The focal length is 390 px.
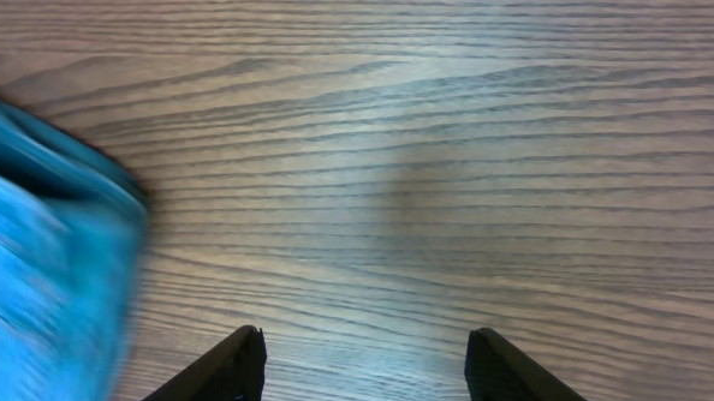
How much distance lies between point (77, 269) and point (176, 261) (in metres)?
0.07

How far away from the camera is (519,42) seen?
0.20m

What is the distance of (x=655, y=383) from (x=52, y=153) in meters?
0.40

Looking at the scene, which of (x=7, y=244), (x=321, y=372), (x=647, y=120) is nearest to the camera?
(x=647, y=120)

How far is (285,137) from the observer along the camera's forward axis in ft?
0.76

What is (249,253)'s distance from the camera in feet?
0.81

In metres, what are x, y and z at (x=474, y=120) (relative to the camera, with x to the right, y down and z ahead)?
(0.065, -0.044, 0.215)

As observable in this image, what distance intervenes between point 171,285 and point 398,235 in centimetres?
15.5

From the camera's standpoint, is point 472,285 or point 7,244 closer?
point 472,285

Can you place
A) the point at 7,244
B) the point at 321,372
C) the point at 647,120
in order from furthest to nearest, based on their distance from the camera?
the point at 7,244, the point at 321,372, the point at 647,120

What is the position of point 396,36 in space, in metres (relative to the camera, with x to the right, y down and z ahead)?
(0.022, -0.090, 0.214)

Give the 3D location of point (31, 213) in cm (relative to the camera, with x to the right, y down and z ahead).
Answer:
(-22.0, 0.9, 26.6)

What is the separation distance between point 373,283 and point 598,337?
0.14m

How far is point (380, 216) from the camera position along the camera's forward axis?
0.23m

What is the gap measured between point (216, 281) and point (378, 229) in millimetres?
112

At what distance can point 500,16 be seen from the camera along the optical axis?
0.20 m

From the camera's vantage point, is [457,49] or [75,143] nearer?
[457,49]

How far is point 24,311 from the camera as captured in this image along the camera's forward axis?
0.28 meters

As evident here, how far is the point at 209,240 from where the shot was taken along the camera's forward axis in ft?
0.82

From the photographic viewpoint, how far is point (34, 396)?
11.54 inches

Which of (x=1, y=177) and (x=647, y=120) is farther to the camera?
(x=1, y=177)

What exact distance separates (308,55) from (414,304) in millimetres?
159

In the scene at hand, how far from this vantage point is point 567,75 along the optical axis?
20.4 centimetres
